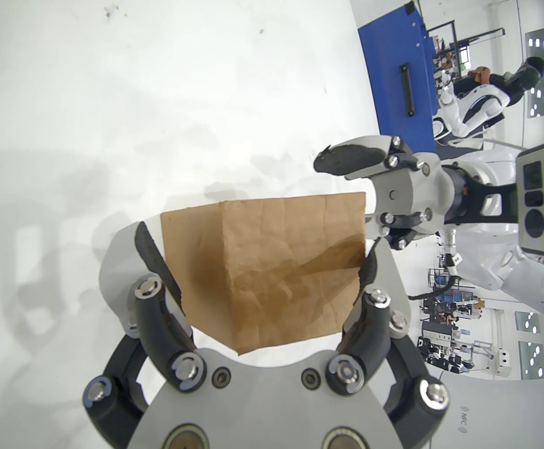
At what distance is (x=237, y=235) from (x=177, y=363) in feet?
0.20

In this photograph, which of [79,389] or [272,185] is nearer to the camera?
[79,389]

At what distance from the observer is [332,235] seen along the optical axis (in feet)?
0.37

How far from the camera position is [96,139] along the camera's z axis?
12.6 cm

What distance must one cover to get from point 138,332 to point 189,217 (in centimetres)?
6.9

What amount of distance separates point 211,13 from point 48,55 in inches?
6.11

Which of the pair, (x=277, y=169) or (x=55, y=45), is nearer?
(x=55, y=45)

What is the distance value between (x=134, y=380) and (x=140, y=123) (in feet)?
0.51

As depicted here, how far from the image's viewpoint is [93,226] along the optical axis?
123mm

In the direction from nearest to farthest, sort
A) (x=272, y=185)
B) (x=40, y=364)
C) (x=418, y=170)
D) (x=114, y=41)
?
(x=40, y=364), (x=114, y=41), (x=418, y=170), (x=272, y=185)

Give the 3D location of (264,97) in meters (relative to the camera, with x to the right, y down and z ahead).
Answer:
(-0.009, -0.149, 0.249)

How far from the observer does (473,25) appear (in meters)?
3.92

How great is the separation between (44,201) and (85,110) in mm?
61

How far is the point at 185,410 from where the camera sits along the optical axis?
0.05 metres

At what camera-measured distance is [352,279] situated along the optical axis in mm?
119

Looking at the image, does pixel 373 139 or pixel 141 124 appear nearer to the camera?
pixel 141 124

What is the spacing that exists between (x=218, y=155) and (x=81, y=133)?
10.2 centimetres

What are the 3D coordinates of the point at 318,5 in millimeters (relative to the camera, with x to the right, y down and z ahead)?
(84, -390, 365)

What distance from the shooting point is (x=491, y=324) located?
17.340 feet

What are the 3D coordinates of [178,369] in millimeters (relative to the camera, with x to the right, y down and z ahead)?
(-26, 40, 55)

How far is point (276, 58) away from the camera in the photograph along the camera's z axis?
27.0 centimetres

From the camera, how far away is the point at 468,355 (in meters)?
5.20

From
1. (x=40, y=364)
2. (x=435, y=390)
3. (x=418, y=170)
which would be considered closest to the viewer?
(x=435, y=390)
